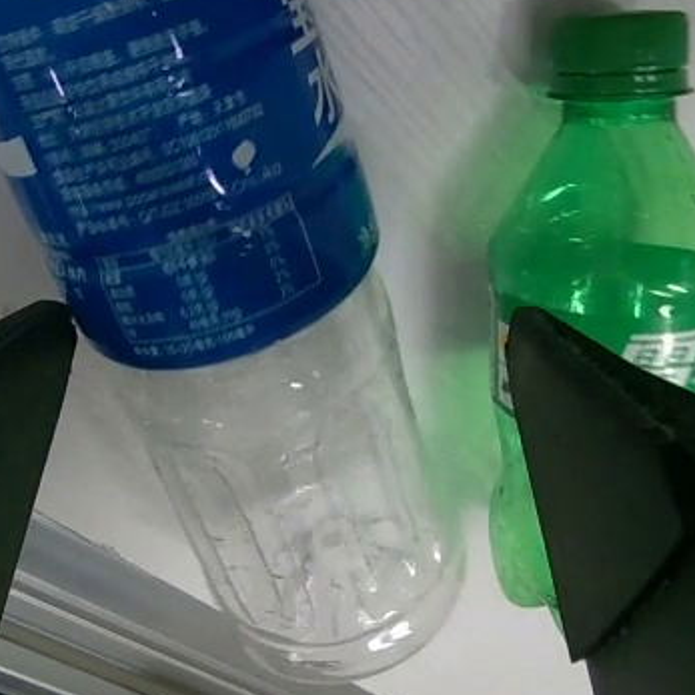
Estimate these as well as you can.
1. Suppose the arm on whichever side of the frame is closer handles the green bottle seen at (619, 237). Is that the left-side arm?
No.
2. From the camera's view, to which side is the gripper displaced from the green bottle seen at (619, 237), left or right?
Left.
